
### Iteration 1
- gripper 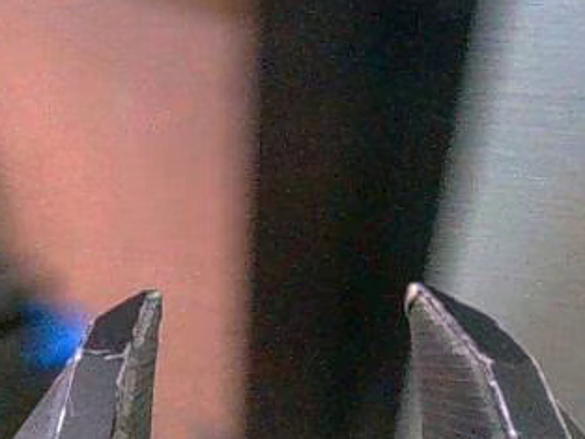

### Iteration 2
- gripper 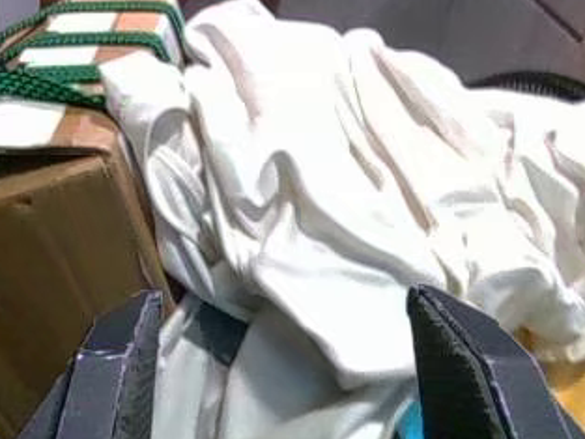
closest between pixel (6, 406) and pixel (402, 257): pixel (402, 257)
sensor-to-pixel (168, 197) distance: 11 in
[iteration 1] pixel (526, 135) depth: 15 in
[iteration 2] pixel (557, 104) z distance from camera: 14 in
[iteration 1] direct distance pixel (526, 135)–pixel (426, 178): 2 in
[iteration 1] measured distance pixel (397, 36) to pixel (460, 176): 3 in
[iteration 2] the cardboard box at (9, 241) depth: 11 in
